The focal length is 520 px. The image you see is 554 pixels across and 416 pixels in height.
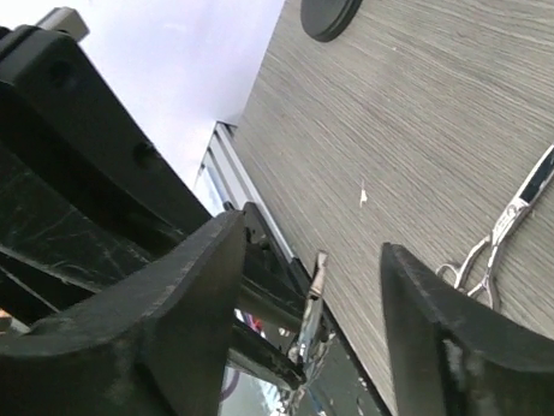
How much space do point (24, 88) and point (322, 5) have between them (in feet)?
1.44

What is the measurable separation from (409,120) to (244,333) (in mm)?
287

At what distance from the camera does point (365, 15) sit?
47.7 cm

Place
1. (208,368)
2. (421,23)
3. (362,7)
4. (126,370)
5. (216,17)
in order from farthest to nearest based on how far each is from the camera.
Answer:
(216,17), (362,7), (421,23), (208,368), (126,370)

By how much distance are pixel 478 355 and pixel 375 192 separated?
1.191 feet

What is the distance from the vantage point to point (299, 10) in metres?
0.61

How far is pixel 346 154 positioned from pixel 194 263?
0.36m

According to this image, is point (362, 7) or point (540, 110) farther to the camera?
point (362, 7)

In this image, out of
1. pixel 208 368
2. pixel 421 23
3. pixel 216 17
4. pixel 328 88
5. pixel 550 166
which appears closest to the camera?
pixel 208 368

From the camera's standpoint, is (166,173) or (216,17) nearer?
(166,173)

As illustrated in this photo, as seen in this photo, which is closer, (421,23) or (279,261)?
(421,23)

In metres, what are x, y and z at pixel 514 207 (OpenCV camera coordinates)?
(0.139, 0.000, 0.294)

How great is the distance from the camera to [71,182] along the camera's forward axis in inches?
6.17

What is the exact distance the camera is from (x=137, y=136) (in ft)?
0.52

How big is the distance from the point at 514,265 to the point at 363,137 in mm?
192

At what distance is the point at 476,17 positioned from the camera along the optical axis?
349 millimetres

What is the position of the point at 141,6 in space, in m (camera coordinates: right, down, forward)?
(-0.173, -0.259, 0.669)

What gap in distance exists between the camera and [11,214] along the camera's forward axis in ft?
0.45

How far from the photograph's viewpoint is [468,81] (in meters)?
0.35

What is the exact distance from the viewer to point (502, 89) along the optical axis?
1.044ft

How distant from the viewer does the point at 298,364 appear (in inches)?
6.41

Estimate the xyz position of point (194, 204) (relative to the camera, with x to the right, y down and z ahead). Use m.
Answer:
(-0.025, -0.001, 0.163)

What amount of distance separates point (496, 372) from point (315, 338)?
0.384 feet
